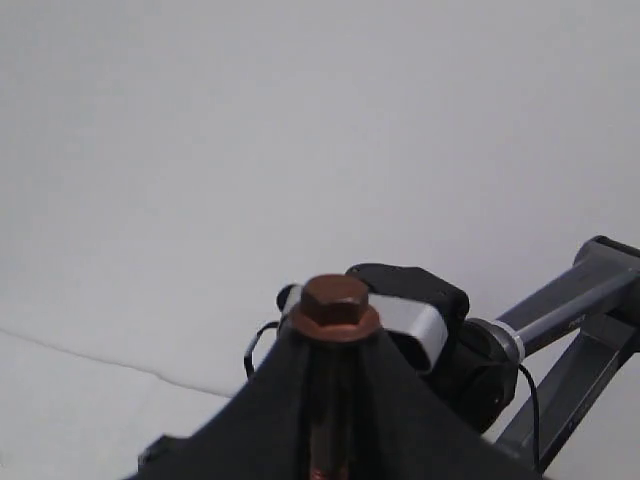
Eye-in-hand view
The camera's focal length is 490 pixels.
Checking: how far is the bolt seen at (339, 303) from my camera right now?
10.0 cm.
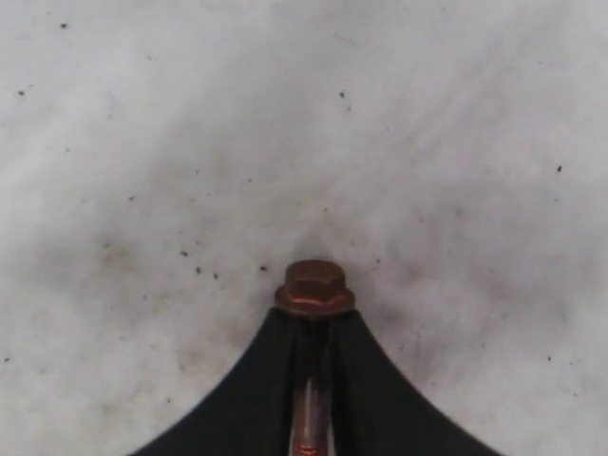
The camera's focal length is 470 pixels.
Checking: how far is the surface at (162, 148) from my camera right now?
11.8 cm.
